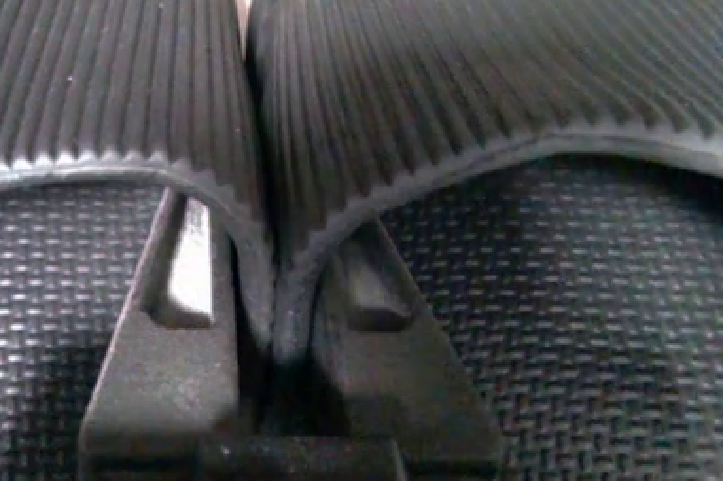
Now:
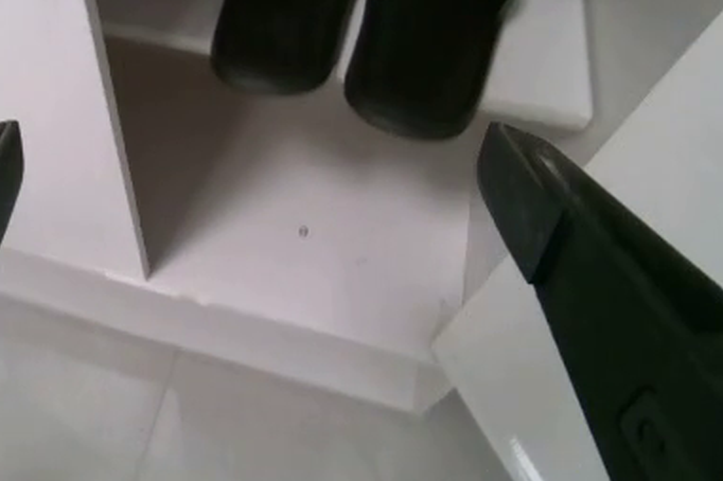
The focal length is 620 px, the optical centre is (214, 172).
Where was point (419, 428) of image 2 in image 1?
out of view
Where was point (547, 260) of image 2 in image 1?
on the gripper
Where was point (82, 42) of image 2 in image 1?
out of view
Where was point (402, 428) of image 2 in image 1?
out of view
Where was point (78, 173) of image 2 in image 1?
out of view
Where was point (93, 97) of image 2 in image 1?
out of view
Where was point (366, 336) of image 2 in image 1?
out of view
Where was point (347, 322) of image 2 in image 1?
out of view
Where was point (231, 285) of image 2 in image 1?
out of view
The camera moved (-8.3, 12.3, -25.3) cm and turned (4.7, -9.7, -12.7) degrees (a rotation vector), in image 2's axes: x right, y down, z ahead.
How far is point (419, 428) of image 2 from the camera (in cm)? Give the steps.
In image 1: out of view, so can't triangulate
Estimated depth ≈ 62.6 cm
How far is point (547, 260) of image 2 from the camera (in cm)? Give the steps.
In image 1: it moves with the camera, so can't triangulate
Estimated depth ≈ 10.6 cm
